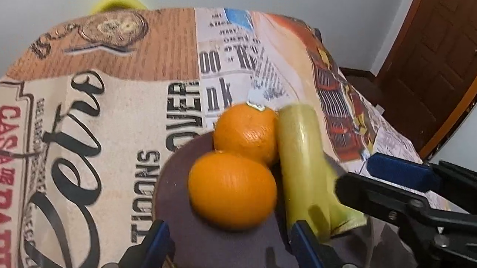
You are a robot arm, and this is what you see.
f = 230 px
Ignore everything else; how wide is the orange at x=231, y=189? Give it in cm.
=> 6.3 cm
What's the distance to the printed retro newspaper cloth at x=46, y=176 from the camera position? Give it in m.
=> 0.157 m
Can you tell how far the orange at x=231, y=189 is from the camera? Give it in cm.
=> 14.3 cm
